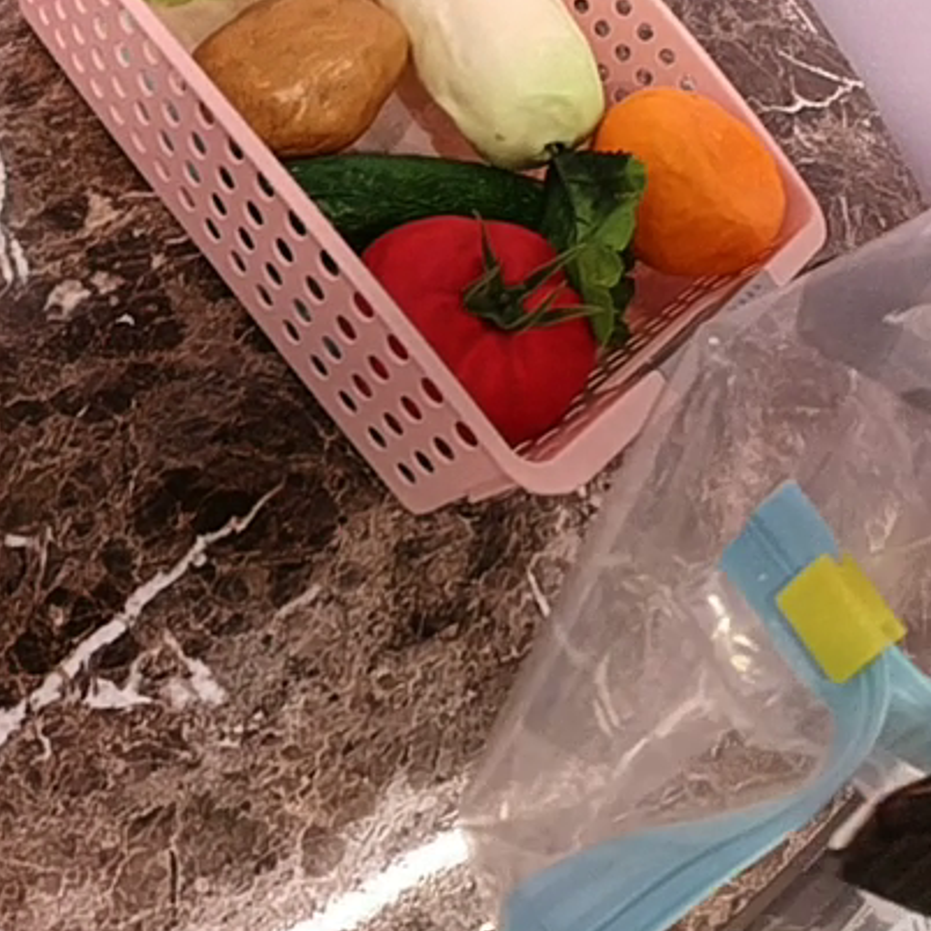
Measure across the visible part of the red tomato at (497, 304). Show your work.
Actual span ≈ 7.1 cm
Edge pixels: (429, 219), (574, 400)
Span in the image = sqrt((574 - 429)^2 + (400 - 219)^2) = 232 px
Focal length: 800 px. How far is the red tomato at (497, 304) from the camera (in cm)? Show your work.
Depth = focal length * actual span / span in the image = 800 * 7.1 / 232 = 24.5 cm
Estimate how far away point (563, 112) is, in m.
0.25
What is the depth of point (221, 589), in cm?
24.0
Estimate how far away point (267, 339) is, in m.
0.26
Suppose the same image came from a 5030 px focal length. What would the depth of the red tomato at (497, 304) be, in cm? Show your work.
Depth = focal length * actual span / span in the image = 5030 * 7.1 / 232 = 153.9 cm
